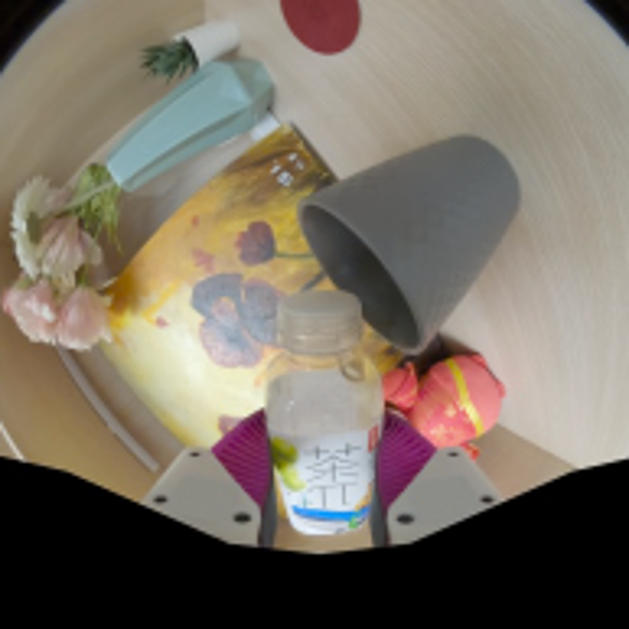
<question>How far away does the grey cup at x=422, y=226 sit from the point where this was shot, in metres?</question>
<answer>0.092</answer>
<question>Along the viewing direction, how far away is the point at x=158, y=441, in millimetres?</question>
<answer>404</answer>
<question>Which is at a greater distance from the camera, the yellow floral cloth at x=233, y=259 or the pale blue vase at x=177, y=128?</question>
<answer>yellow floral cloth</answer>
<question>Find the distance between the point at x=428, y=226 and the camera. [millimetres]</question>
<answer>93</answer>
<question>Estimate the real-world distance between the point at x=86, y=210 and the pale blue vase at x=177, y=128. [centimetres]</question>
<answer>13.8</answer>
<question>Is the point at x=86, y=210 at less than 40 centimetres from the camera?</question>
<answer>Yes.</answer>
